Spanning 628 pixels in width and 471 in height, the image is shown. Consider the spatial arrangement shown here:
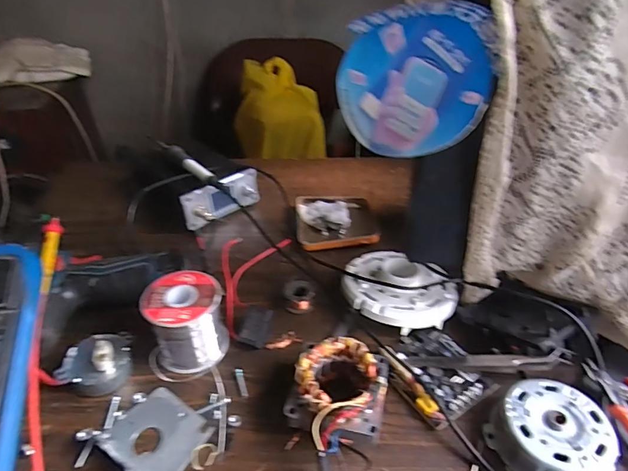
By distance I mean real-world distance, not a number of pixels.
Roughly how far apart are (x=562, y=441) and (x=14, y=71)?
4.381ft

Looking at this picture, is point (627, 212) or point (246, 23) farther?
point (246, 23)

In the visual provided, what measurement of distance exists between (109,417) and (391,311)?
259mm

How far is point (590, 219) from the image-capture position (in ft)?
1.11

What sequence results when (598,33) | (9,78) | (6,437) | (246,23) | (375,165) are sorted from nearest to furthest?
(598,33), (6,437), (375,165), (9,78), (246,23)

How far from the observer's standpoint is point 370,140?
313 millimetres

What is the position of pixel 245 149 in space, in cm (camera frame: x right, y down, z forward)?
(-16.9, -21.4, 107.6)

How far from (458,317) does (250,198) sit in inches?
11.95

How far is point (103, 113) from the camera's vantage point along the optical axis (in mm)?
1431

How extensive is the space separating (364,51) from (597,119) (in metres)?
0.16

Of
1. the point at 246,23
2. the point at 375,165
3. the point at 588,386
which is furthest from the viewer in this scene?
the point at 246,23

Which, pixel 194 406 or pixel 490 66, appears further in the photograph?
pixel 194 406

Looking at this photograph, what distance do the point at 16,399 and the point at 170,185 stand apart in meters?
0.30

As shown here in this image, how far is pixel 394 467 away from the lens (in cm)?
32.8

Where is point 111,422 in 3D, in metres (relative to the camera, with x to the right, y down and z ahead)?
(-0.163, 0.150, 0.351)

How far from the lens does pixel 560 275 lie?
391 millimetres

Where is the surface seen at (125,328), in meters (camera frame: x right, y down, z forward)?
(-0.177, 0.088, 0.411)

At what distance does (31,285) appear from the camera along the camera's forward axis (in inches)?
14.15

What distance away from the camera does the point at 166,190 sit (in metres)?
0.55

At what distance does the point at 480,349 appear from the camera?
41.4 centimetres

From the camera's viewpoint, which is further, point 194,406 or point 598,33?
point 194,406

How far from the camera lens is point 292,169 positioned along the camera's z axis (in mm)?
675

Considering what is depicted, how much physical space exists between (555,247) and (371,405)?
20.8cm
